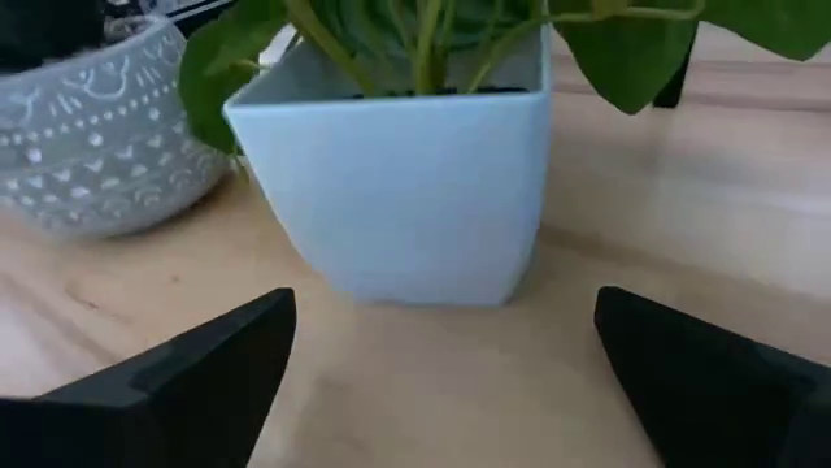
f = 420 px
To point the jaws dead-on at the white pot at (395, 182), how much should they move horizontally and vertically in the end effector's frame?
A: left: 1 cm, down: 3 cm B: left: 1 cm, up: 3 cm
B: left: 1 cm, up: 3 cm

